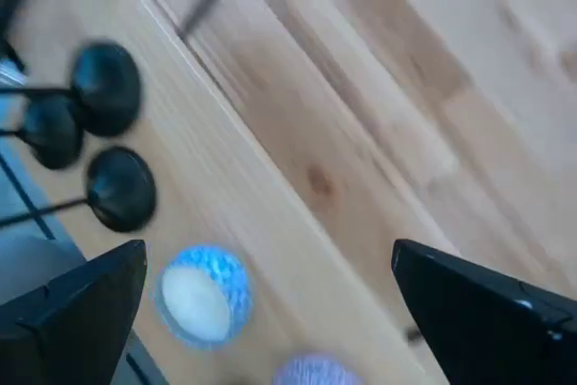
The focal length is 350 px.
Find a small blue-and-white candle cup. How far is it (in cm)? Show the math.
Pixel: (202, 294)
Edges: (170, 263), (241, 330)
Span in the image = sqrt((241 - 170)^2 + (330 - 263)^2) = 98 px
Real span: about 6.2 cm
Distance from the camera = focal length * real span / span in the image = 350 * 6.2 / 98 = 22.1 cm
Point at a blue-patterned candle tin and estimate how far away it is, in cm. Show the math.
Pixel: (205, 257)
Edges: (172, 332), (239, 261)
Span in the image = sqrt((239 - 172)^2 + (332 - 261)^2) = 98 px
Real span: about 6.7 cm
Distance from the camera = focal length * real span / span in the image = 350 * 6.7 / 98 = 23.9 cm
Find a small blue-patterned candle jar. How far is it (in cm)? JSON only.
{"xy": [312, 369], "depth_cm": 20.3}
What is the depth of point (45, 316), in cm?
6.0
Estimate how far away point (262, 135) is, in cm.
36.3
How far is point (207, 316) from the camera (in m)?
0.21
